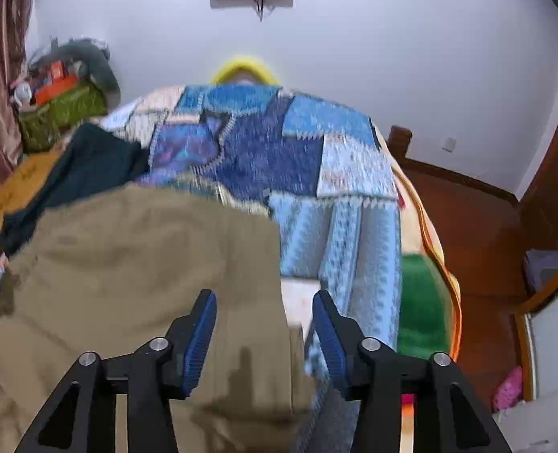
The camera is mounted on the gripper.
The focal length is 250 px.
Give me the depth of the point at (412, 321). Roughly is fine. Tell me briefly. Roughly 22 centimetres.
Give me the depth of the point at (214, 378). Roughly is fine. Tell me briefly. Roughly 17 centimetres.
Give me the depth of the point at (294, 290). Roughly is fine. Tell me briefly. Roughly 27 centimetres.
Give me the depth of the point at (467, 202). Roughly is fine. Tell me briefly. Roughly 129 centimetres.
Give me the depth of the point at (438, 173). Roughly is fine. Tell me briefly. Roughly 140 centimetres.
